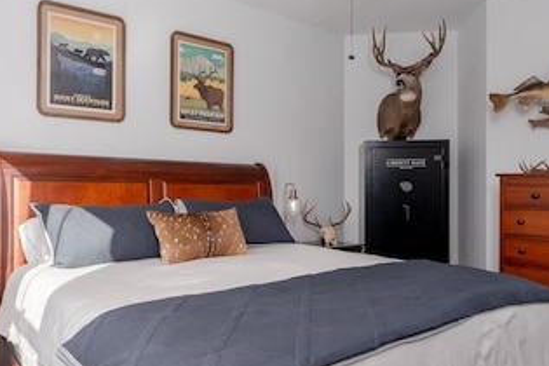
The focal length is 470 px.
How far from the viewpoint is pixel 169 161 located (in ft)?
11.2

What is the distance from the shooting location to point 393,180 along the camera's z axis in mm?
4448

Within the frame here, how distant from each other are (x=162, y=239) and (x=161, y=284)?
2.20 ft

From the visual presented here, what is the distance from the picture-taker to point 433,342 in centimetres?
144

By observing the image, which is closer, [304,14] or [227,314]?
[227,314]

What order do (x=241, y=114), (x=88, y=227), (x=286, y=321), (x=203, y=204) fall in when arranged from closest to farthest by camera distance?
1. (x=286, y=321)
2. (x=88, y=227)
3. (x=203, y=204)
4. (x=241, y=114)

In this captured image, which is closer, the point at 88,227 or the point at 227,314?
the point at 227,314

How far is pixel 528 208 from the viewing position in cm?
336

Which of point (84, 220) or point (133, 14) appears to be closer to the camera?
point (84, 220)

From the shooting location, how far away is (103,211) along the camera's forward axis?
2.59 m

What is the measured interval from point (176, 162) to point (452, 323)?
7.63 feet

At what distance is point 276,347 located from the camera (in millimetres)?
1155

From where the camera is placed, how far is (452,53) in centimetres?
474

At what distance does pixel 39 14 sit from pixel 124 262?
5.61 feet

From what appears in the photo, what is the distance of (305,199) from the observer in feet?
14.8

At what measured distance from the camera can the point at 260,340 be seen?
119 cm

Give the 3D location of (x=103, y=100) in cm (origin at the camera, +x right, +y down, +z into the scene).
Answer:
(-120, -57, 316)

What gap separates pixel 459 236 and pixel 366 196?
37.0 inches

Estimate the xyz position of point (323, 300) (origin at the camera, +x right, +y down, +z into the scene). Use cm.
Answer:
(16, 40, 159)

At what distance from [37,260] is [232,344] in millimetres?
1854

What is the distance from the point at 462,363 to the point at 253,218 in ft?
6.32

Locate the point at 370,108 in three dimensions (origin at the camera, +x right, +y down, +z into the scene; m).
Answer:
(0.94, -0.75, 4.85)

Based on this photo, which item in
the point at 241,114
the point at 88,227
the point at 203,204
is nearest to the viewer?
the point at 88,227
